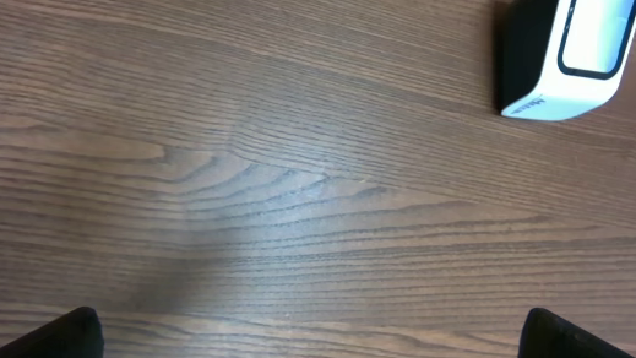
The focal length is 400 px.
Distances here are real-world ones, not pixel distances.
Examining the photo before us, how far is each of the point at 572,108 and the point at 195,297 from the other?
1.224ft

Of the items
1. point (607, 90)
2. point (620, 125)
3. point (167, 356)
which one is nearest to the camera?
point (167, 356)

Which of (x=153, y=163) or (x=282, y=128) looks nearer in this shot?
(x=153, y=163)

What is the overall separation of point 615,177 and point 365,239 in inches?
12.36

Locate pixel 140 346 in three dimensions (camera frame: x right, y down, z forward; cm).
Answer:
(-12.8, 12.0, 27.7)

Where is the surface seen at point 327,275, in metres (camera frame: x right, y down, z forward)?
(0.008, 0.080, 0.329)

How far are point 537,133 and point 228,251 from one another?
0.333 m

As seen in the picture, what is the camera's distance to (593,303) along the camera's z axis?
16.66 inches

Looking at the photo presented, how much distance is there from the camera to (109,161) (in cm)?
28.3

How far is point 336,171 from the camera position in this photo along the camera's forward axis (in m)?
0.341

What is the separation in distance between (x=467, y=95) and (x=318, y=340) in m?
0.268

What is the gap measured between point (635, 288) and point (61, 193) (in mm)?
570

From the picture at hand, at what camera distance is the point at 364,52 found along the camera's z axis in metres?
0.360

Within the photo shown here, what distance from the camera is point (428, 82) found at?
37.9cm

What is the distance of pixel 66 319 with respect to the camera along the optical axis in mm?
82

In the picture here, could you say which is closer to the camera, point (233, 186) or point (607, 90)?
point (233, 186)

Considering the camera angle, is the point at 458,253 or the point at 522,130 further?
the point at 522,130

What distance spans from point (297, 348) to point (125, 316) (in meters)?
0.132

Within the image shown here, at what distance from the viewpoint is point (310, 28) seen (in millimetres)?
344

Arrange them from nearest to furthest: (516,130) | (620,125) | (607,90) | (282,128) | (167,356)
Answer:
(167,356) < (282,128) < (607,90) < (516,130) < (620,125)

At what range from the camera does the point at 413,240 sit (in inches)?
14.14

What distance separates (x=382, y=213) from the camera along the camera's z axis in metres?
0.351

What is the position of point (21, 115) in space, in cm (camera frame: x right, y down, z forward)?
(-20.5, -4.4, 26.7)
